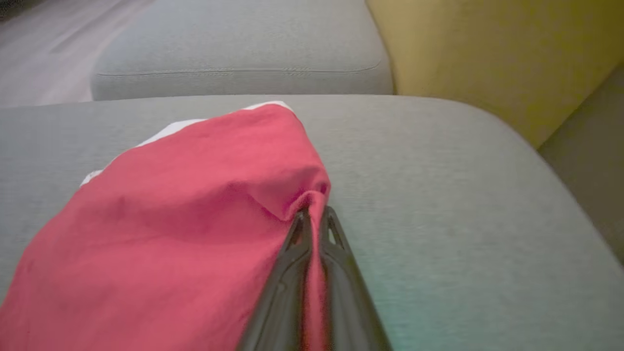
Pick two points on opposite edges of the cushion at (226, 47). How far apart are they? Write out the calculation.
Physical size ~ 54.0 cm
Edges: (105, 50), (383, 44)
Size in pixels = sqrt((383 - 105)**2 + (50 - 44)**2) = 278 px
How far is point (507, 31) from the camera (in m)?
0.297
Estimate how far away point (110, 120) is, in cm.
25.6
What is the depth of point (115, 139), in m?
0.232
